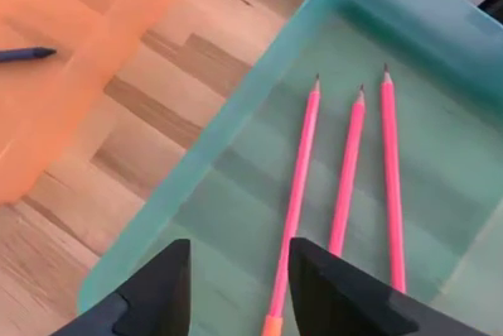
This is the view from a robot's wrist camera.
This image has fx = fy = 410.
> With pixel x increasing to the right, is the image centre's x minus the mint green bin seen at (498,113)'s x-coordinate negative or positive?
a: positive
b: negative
b
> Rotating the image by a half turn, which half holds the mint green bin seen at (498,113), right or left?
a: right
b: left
b
